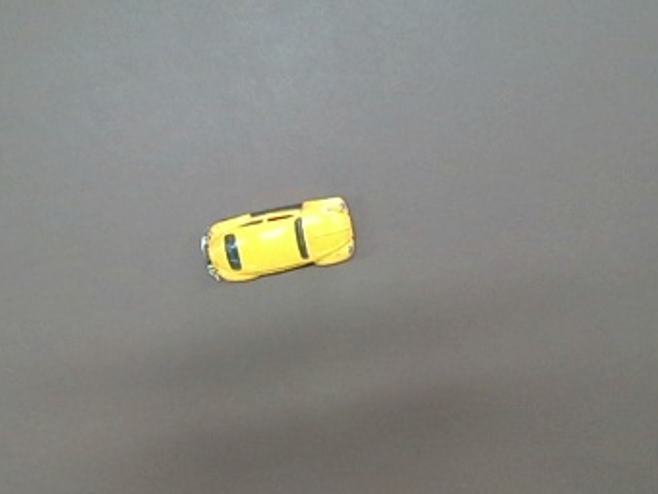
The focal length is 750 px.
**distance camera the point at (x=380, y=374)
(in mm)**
575 millimetres.

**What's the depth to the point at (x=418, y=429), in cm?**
58 centimetres.

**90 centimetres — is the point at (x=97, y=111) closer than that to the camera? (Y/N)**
Y.

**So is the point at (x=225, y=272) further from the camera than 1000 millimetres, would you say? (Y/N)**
N.

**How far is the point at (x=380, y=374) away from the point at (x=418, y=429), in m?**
0.05 metres.

